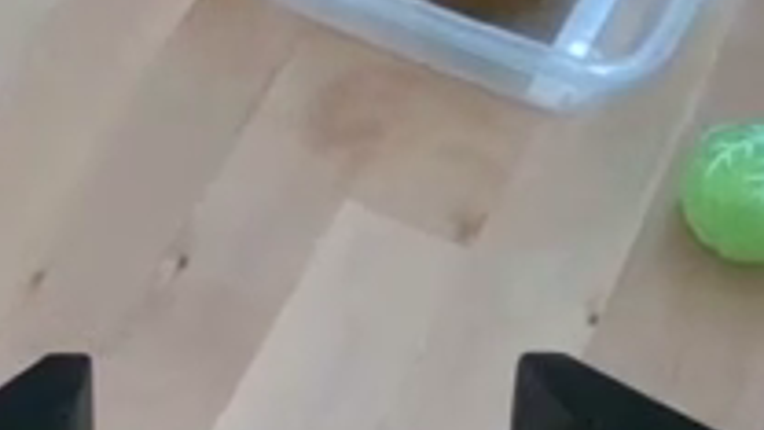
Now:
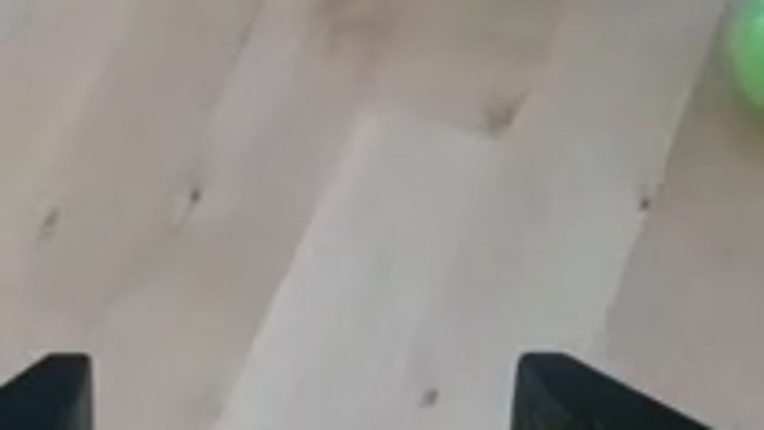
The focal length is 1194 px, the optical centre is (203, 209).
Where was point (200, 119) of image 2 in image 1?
[191, 198]
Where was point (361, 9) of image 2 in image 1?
[350, 115]
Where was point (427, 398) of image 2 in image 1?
out of view
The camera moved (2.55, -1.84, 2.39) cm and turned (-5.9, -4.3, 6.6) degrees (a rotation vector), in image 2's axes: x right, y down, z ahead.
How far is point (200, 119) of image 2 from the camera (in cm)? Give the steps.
Same point in image 1: (191, 198)
Lens distortion: small
Corrected for the turn = (191, 198) rotated by (5.9, 4.3, -6.6) degrees = (272, 71)
Parallax in x = 272 − 200 = 72 px
Pixels from centre = 272 − 203 = 69 px
Depth = (focal length × move right − pixels from centre × move ahead) ÷ parallax = (1194 × 2.55 − 69 × 2.39) ÷ 72 = (3044.7 − 164.91) ÷ 72 = 2879.79 ÷ 72 = 40.0 cm
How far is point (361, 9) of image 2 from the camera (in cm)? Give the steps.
Same point in image 1: (350, 115)
Lens distortion: small
Corrected for the turn = (350, 115) rotated by (5.9, 4.3, -6.6) degrees = (425, -34)
Parallax in x = 425 − 361 = 64 px
Pixels from centre = 425 − 203 = 222 px
Depth = (focal length × move right − pixels from centre × move ahead) ÷ parallax = (1194 × 2.55 − 222 × 2.39) ÷ 64 = (3044.7 − 530.58) ÷ 64 = 2514.12 ÷ 64 = 39.3 cm
